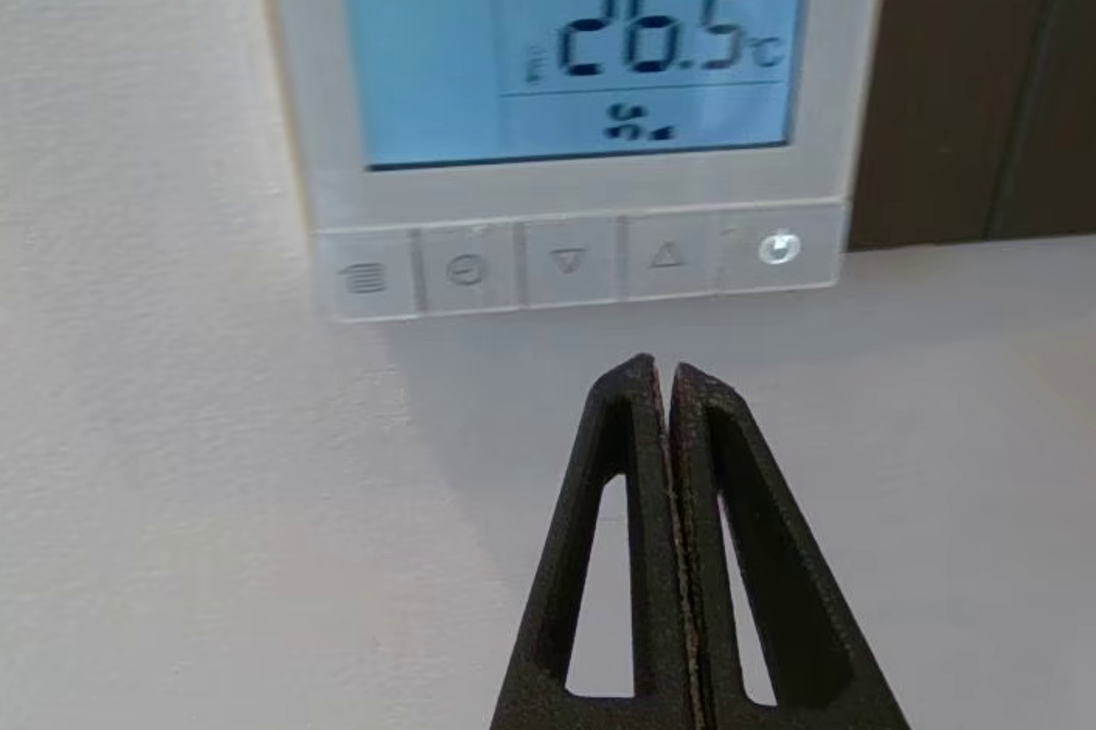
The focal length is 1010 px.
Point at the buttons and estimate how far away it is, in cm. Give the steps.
Position in the image: (567, 263)
Edge pixels: (526, 265), (619, 261)
Size in the image = sqrt((619 - 526)^2 + (265 - 261)^2) = 93 px
Real size: about 1.4 cm
Distance = focal length * real size / size in the image = 1010 * 1.4 / 93 = 15.2 cm
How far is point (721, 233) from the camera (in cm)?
15.5
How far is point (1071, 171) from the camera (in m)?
0.168
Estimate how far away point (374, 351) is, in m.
0.181
